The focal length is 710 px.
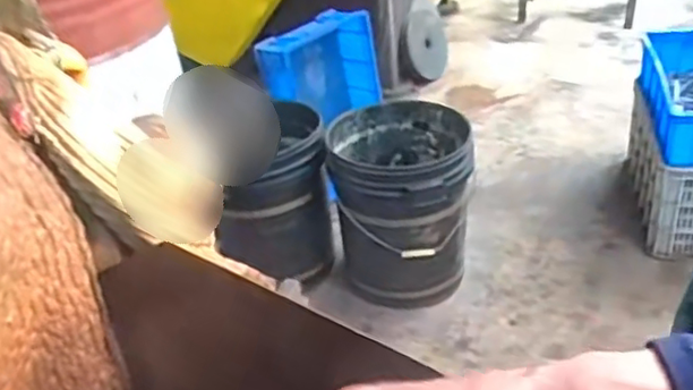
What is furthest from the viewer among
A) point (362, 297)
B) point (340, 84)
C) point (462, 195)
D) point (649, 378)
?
point (340, 84)

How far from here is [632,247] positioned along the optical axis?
2.135m

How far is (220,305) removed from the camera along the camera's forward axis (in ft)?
1.654

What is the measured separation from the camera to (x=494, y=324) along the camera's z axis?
1.807 m

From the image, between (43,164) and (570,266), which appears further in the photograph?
(570,266)

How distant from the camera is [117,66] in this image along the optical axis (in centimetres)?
180.4

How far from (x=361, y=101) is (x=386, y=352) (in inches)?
86.52

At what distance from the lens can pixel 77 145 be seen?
526 mm

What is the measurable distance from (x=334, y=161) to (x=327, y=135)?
94 mm

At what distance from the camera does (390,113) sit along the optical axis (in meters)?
1.990

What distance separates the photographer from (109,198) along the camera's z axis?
0.538 meters

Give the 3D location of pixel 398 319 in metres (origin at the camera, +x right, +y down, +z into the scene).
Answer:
(0.134, 0.322, 1.841)

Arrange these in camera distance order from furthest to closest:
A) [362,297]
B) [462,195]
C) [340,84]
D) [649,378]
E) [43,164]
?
[340,84] > [362,297] > [462,195] > [43,164] > [649,378]

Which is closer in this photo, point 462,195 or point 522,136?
point 462,195

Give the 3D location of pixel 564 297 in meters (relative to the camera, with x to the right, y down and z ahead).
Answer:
(0.564, 0.265, 1.835)

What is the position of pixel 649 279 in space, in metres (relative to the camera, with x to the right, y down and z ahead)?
(0.794, 0.221, 1.859)

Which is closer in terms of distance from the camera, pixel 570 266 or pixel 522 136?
pixel 570 266

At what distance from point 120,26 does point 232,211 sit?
54.5 centimetres

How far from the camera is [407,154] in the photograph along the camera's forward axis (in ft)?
6.498

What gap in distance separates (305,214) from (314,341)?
1390 millimetres

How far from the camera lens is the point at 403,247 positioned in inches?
69.74

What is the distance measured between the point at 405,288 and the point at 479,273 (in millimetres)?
228

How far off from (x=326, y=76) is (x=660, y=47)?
1.081 meters
